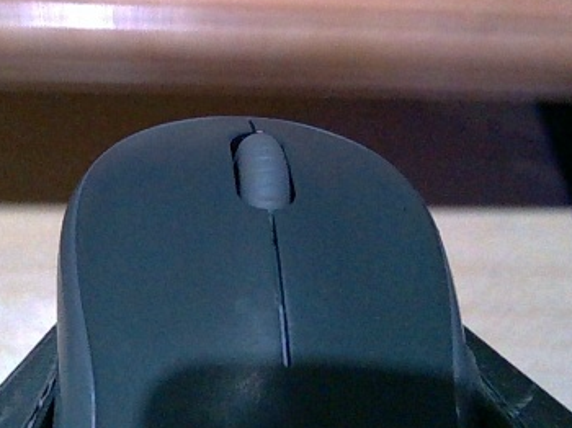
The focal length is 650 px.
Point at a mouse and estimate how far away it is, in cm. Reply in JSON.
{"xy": [270, 379], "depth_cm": 7.5}
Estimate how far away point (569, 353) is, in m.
0.192
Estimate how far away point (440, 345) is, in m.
0.082
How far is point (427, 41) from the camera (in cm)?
14.3
